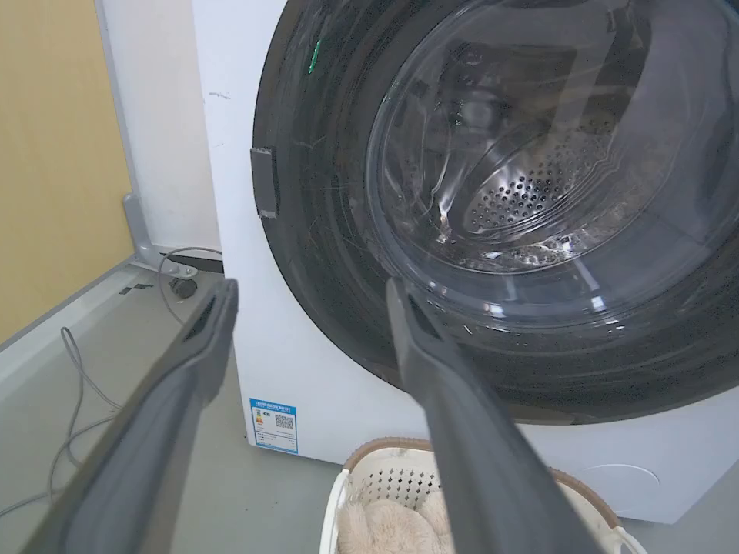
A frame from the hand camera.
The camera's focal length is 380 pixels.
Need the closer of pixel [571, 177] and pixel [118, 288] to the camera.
Looks like pixel [571, 177].

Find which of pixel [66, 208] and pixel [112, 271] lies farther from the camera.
Probably pixel [112, 271].

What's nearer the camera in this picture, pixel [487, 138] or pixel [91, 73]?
Pixel [487, 138] is closest.

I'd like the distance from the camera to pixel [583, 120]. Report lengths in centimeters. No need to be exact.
Close to 34 centimetres.

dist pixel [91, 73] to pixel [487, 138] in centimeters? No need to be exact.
roughly 86 centimetres

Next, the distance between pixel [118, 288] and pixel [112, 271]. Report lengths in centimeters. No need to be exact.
It's about 7 centimetres.

